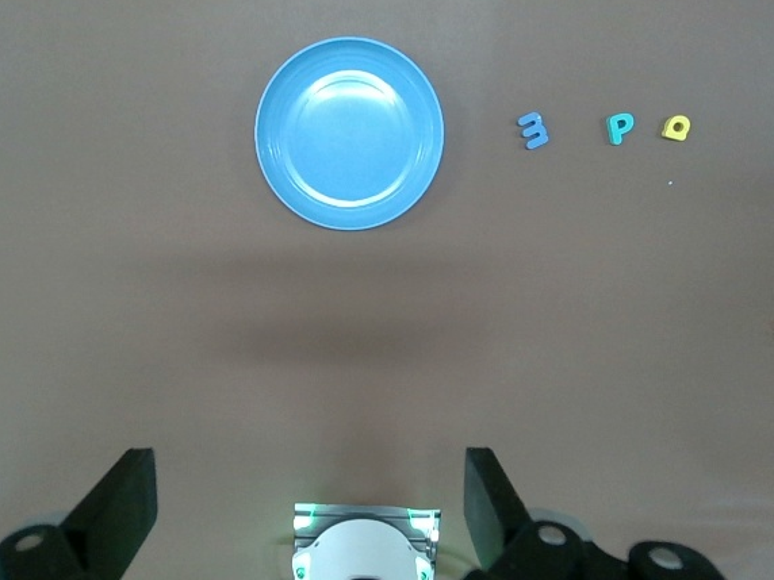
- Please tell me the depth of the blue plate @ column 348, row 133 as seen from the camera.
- 0.564 m
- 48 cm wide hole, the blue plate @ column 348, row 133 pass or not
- Yes
